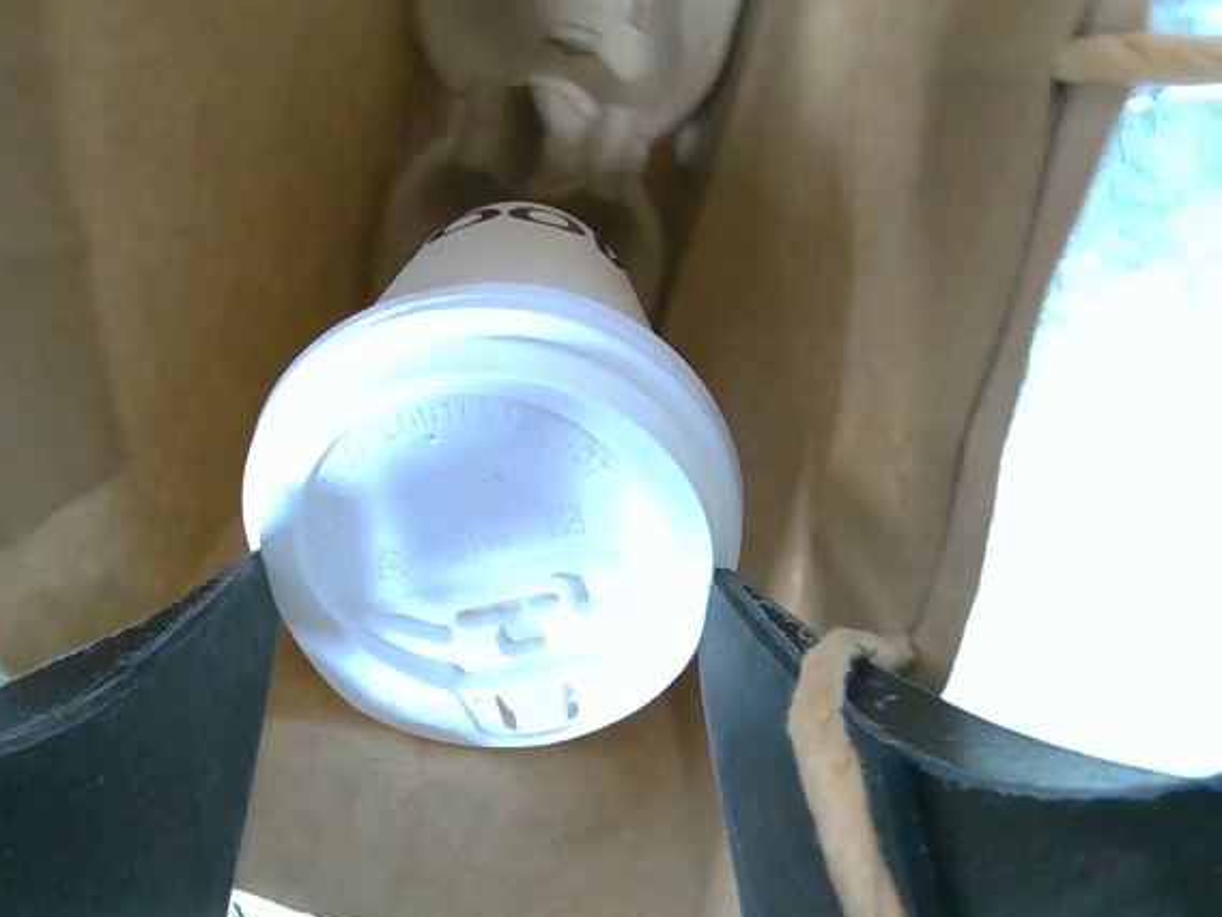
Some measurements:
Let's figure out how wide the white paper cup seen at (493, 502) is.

7.9 centimeters

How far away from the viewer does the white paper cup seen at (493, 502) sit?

13.4 centimeters

